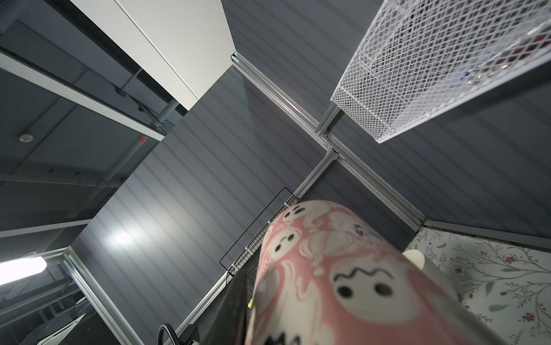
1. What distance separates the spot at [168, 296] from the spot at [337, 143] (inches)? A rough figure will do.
about 33 inches
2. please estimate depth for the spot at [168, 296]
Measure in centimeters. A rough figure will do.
about 74 centimeters
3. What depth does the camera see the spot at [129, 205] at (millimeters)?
about 796 millimeters
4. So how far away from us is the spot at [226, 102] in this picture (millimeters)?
about 815 millimeters
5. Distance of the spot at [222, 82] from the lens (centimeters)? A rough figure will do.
about 83 centimeters
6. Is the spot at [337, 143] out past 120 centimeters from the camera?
no
